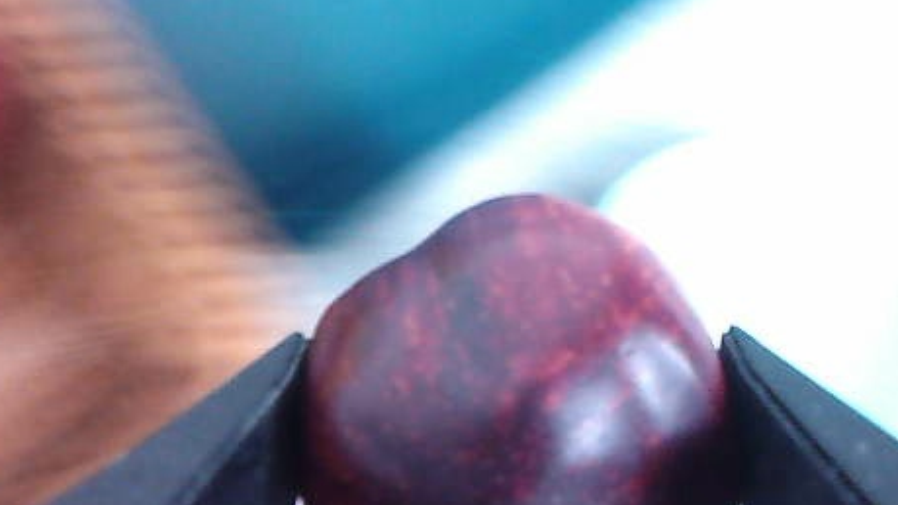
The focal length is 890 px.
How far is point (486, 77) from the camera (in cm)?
33.5
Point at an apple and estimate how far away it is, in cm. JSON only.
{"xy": [519, 443], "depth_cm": 9.4}
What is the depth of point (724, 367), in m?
0.11
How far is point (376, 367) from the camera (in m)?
0.10
